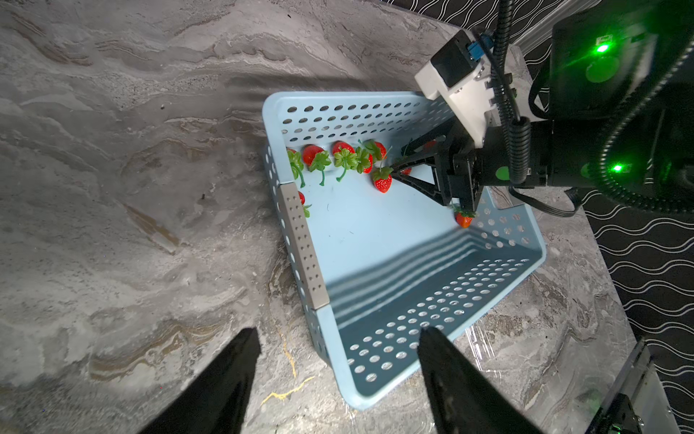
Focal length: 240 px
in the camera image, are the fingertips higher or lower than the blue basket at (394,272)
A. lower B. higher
A
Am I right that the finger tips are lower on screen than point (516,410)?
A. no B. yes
A
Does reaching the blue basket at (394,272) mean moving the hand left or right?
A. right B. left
A
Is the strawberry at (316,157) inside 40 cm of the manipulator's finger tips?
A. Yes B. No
A
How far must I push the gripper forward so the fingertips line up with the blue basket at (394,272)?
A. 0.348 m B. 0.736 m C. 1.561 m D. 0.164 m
D
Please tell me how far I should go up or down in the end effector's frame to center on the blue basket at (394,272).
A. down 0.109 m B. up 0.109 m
A
